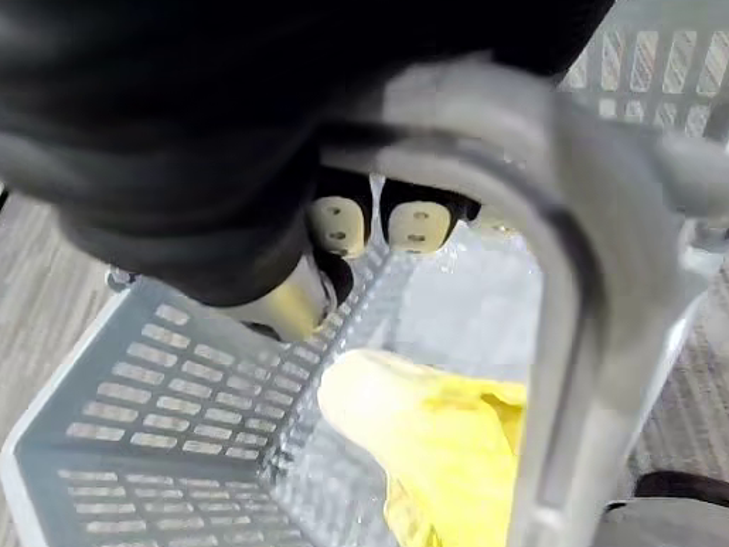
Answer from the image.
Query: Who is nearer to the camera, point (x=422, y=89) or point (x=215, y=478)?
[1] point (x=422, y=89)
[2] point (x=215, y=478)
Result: 1
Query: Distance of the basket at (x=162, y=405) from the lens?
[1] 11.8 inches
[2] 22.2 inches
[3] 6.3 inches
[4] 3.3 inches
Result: 1
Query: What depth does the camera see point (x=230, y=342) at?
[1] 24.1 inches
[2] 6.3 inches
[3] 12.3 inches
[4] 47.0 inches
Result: 3
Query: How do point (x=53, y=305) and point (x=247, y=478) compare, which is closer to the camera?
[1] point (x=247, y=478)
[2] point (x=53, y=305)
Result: 1
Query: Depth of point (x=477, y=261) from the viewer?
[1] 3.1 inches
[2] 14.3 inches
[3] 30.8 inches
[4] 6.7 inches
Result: 2
